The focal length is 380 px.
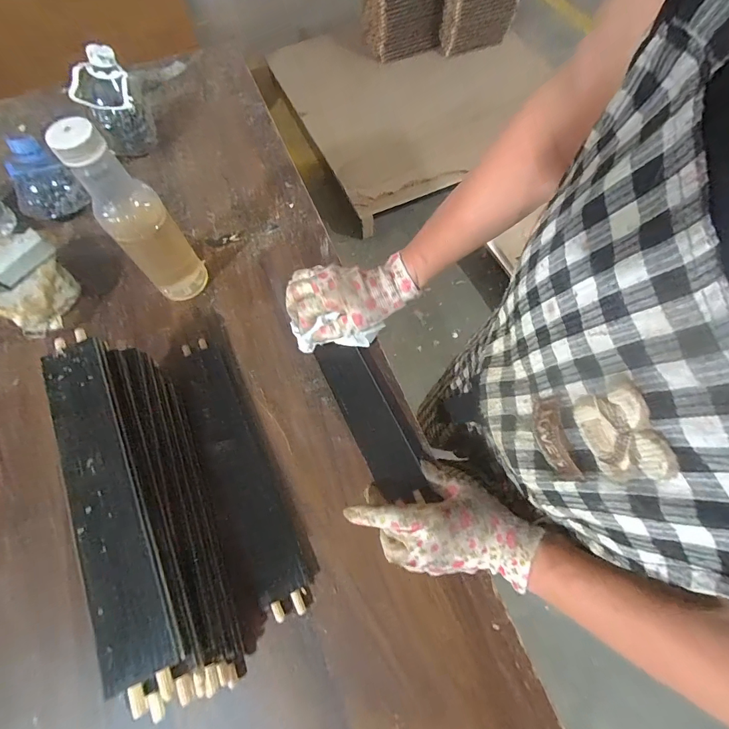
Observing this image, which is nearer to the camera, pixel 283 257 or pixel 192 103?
pixel 283 257

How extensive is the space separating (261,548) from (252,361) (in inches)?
8.13

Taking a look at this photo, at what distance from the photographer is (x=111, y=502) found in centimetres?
30.7

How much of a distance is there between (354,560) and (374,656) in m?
0.08

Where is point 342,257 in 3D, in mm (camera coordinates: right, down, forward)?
(-84, -411, 1469)

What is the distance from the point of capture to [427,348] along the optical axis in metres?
1.36

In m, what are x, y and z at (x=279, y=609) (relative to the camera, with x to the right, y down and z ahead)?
(-0.078, 0.226, 0.348)

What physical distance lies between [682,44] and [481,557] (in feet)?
1.14

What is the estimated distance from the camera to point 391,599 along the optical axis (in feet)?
1.19

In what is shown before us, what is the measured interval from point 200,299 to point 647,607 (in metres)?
0.54

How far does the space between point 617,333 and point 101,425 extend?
1.287 ft

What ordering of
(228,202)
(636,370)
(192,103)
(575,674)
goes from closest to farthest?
(636,370)
(228,202)
(192,103)
(575,674)

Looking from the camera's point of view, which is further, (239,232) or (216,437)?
(239,232)

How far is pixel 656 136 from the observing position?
165mm

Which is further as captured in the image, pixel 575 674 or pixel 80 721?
pixel 575 674

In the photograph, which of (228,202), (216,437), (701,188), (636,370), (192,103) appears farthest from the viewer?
(192,103)

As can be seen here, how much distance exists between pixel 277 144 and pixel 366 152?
1075mm

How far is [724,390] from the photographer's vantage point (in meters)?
0.15

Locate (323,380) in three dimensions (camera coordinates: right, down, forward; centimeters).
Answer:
(-4.9, 2.0, 45.2)

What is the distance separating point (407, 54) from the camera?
5.398 ft

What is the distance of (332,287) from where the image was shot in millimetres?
402

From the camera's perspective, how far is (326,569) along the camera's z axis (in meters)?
0.37

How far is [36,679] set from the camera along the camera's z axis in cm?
34.5
